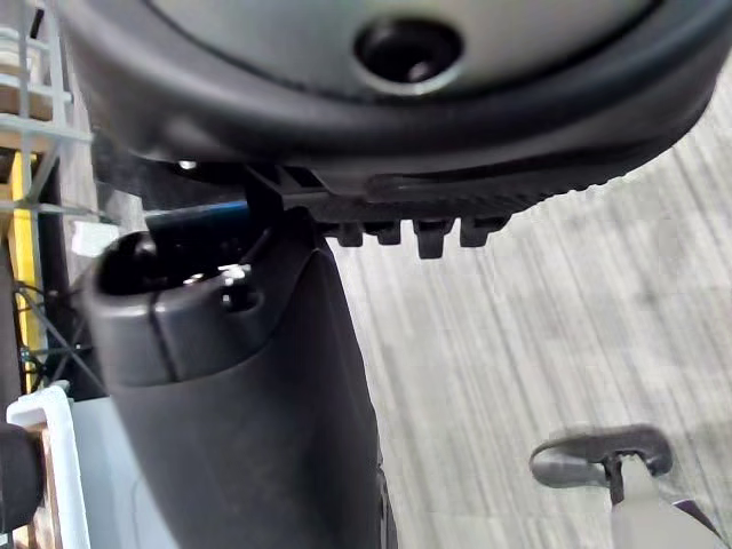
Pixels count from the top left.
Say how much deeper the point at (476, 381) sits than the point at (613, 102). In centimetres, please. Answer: Approx. 65 cm
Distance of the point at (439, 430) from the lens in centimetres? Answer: Approx. 76 cm
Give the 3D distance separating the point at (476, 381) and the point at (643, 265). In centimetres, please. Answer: Approx. 35 cm
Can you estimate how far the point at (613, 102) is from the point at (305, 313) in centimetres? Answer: Approx. 6 cm
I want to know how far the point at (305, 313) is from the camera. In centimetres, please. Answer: Approx. 6 cm
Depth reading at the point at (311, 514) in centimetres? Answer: Approx. 6 cm
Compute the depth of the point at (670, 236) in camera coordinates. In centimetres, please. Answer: Approx. 50 cm
